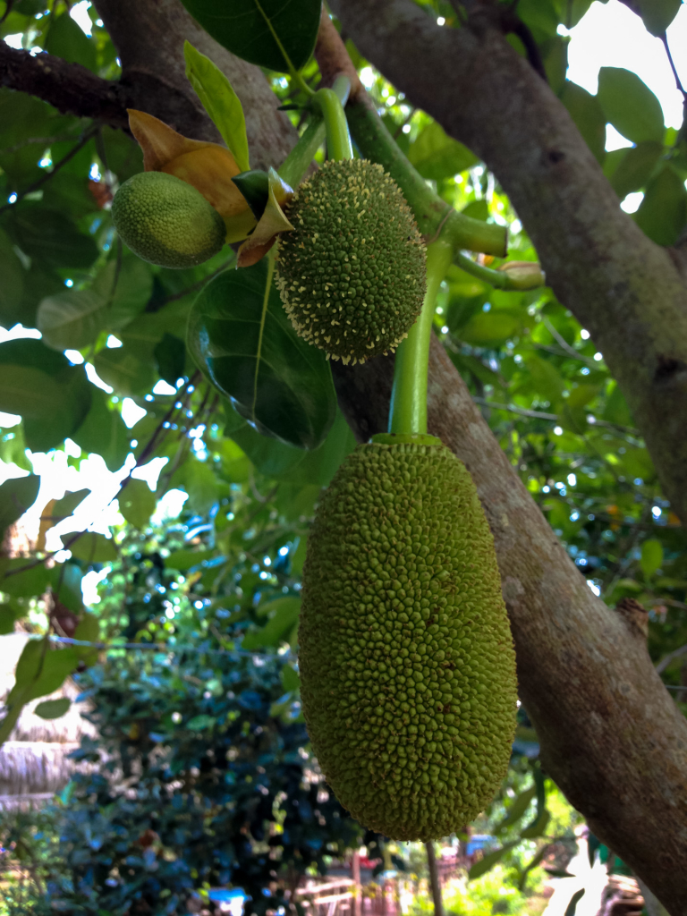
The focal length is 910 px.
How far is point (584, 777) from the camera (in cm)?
49.0
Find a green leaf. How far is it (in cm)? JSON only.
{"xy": [262, 359], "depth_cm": 52.5}
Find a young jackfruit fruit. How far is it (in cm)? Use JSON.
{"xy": [406, 643], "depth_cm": 39.2}
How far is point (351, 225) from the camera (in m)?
0.41
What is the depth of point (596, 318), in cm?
69.5
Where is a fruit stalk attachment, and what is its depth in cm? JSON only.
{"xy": [418, 351], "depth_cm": 45.3}
